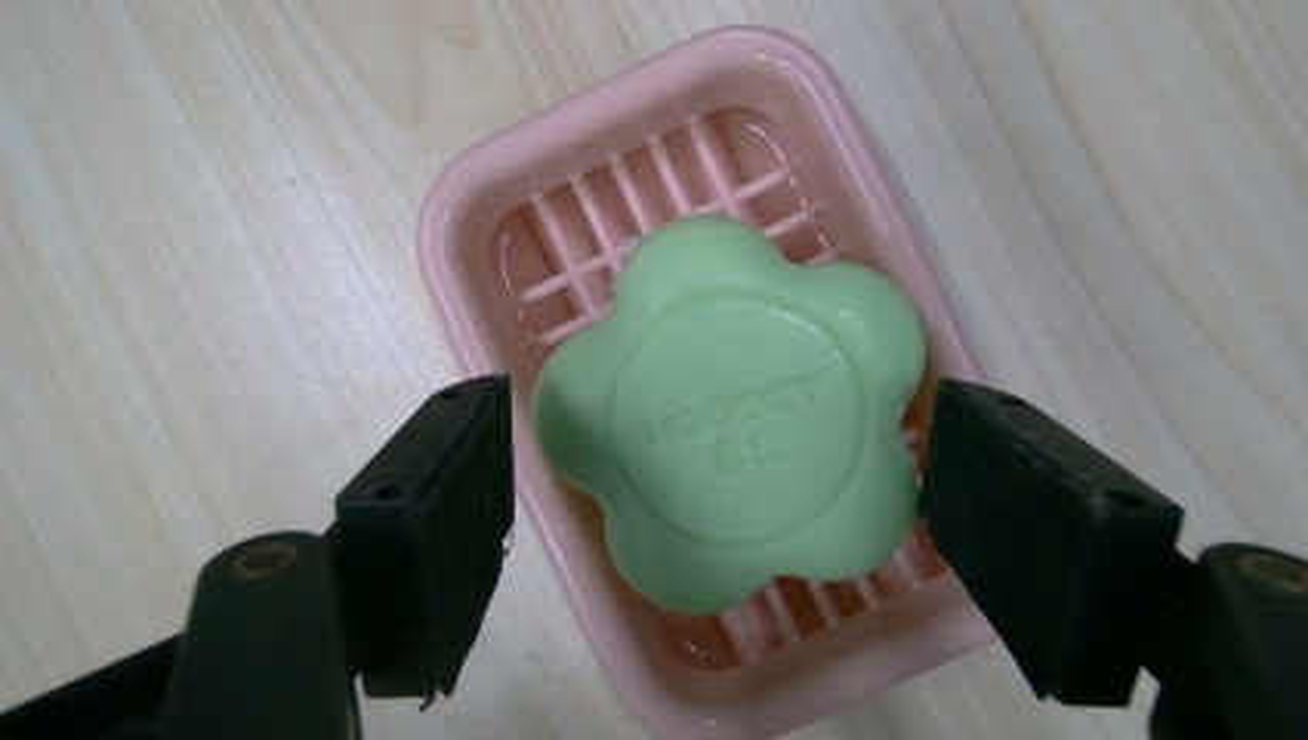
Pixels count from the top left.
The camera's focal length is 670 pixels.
[request] Is the flower-shaped green soap more than 2.8 in in width? True or false?
[reply] false
[request] When you look at this picture and think about how far things are from the camera, which would you say is nearer, the flower-shaped green soap or the pink soap dish? Answer in a sentence.
[reply] Of the flower-shaped green soap and the pink soap dish, the shallower in depth is the flower-shaped green soap.
[request] Kindly provide the distance between the flower-shaped green soap seen at 720,405 and the pink soap dish seen at 720,131. Answer in a sentence.
[reply] The flower-shaped green soap seen at 720,405 and the pink soap dish seen at 720,131 sit about 2.4 in from each other.
